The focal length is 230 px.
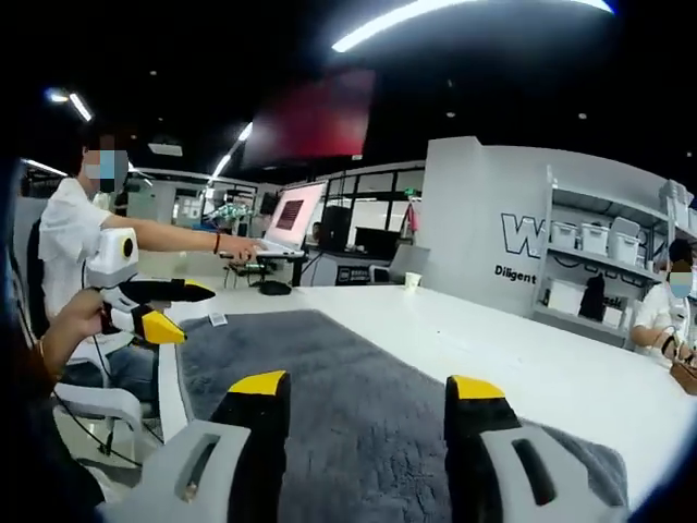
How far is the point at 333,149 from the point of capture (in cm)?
61.8

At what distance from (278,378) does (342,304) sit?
0.593 meters

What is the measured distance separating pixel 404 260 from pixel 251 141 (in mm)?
2180

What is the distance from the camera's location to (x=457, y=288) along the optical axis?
2578 mm

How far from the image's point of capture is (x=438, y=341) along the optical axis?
502mm

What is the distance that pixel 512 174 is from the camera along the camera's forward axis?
7.152 ft

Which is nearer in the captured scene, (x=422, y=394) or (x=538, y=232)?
(x=422, y=394)

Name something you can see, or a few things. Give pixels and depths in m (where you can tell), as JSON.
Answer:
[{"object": "seated person", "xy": [76, 229]}, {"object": "small white tag", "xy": [218, 319], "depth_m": 0.378}, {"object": "towel", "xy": [349, 381], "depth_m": 0.297}, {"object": "laptop", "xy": [278, 223], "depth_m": 0.856}]

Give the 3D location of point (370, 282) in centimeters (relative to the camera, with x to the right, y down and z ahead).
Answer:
(13.8, 12.3, 264.2)

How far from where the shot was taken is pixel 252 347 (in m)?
0.332

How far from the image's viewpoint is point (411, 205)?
2.809m

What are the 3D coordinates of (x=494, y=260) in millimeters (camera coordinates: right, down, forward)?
(1602, -130, 2384)

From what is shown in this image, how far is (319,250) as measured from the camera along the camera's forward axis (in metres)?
2.744

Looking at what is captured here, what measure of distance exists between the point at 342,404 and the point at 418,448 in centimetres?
10.6

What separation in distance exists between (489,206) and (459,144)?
92.1 cm

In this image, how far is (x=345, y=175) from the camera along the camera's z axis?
4.846 metres

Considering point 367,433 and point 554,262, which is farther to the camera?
point 554,262

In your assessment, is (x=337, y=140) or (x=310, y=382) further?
(x=337, y=140)
